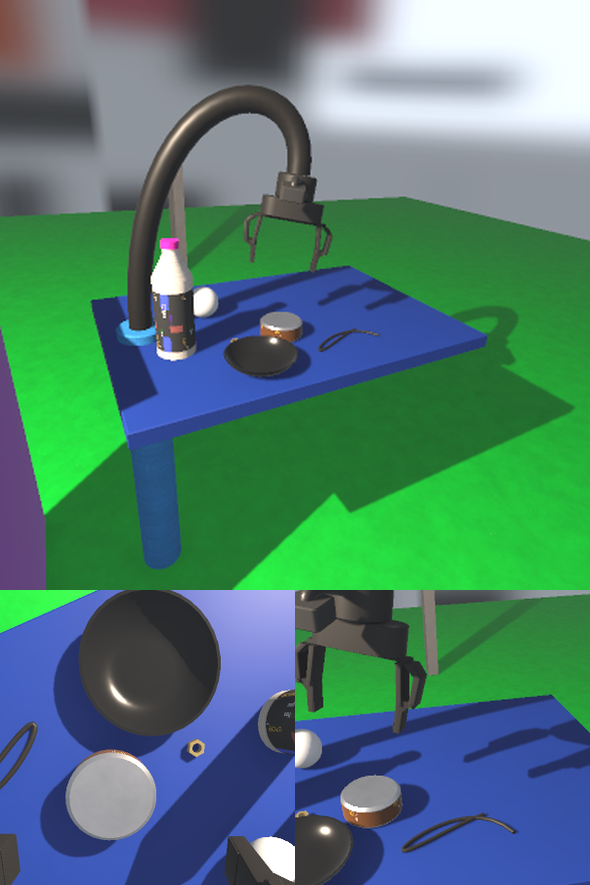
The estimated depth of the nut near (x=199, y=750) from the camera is 293 millimeters.
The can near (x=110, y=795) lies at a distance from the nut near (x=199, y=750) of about 106 millimeters.
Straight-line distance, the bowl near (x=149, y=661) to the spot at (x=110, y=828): 167 millimeters.
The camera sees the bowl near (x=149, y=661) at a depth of 281 millimeters.
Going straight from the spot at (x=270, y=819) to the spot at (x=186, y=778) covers 116 millimeters.
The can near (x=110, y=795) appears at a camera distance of 252 millimeters.
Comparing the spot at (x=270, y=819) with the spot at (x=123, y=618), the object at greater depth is the spot at (x=270, y=819).
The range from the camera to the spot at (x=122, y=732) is 285 millimeters.
